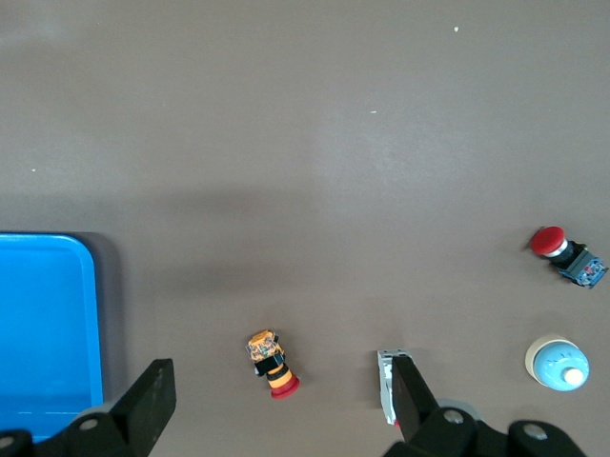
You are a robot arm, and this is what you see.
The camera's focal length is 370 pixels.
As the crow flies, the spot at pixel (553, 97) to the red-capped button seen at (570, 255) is 18.3 centimeters.
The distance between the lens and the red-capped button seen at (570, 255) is 42.0 centimeters.
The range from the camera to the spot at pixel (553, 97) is 41.9 centimeters.
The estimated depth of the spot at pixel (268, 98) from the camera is 42.0 centimeters.
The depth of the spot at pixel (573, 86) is 41.7 centimeters.
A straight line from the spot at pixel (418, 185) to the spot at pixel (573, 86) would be 20.6 centimeters long.
